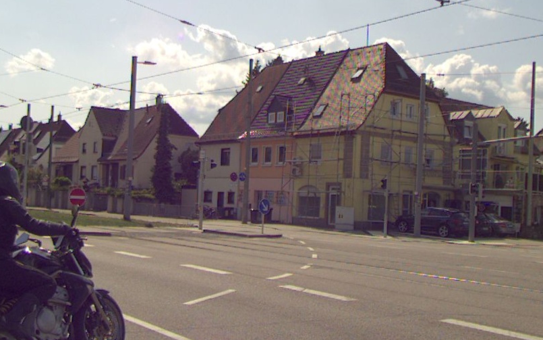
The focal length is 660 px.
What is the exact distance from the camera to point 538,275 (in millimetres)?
14517

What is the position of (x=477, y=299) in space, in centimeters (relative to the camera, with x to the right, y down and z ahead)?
(294, 180, 991)

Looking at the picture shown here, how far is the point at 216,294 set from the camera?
28.9 ft

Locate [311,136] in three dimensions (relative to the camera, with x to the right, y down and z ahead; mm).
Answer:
(2678, -2231, 46703)

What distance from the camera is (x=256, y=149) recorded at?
168 ft

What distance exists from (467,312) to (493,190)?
4122cm

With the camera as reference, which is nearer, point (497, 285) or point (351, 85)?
point (497, 285)

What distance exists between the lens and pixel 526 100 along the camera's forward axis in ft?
151

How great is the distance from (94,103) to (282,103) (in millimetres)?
32186

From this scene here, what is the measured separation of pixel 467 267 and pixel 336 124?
95.4 feet

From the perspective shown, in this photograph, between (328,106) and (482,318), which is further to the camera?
(328,106)

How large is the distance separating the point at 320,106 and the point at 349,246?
28299 millimetres

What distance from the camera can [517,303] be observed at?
9.70 meters

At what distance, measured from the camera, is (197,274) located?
1041 cm

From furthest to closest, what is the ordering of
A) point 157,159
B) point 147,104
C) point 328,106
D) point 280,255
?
point 147,104
point 157,159
point 328,106
point 280,255

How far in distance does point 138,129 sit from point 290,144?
25.9 metres

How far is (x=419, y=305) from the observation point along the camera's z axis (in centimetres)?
861

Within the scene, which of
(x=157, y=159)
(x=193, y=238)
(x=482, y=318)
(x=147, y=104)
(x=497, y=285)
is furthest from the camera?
(x=147, y=104)

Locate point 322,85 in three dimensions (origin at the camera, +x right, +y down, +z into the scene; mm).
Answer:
(3594, -5983, 49686)

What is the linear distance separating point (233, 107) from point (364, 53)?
42.1ft

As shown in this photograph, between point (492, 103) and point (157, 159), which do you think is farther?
point (157, 159)

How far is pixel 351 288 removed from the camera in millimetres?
9888

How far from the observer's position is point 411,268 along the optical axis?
1418 cm
